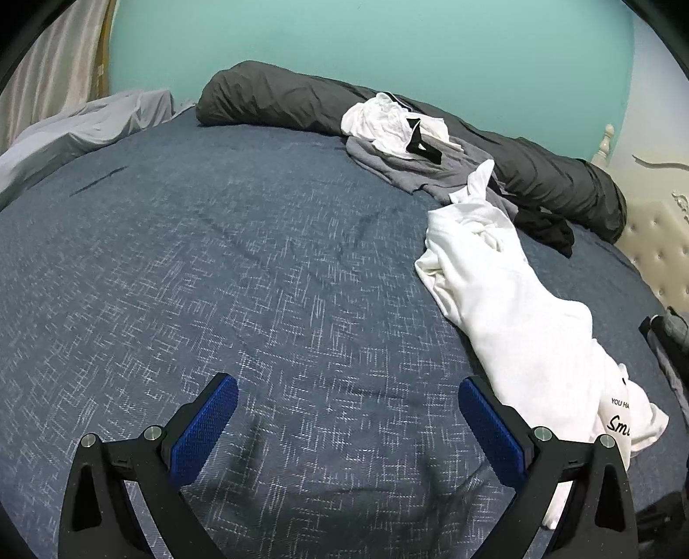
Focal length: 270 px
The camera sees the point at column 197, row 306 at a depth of 19.0 centimeters.
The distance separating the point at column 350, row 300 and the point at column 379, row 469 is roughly 14.0 centimeters.
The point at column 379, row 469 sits 13.3 centimeters from the camera.
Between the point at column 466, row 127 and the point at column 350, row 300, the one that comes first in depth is the point at column 350, row 300.
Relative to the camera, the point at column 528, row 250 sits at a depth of 44.3 centimeters.
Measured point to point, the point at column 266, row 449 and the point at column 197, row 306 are 12.2 centimeters apart.
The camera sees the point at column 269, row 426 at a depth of 14.1 centimeters.
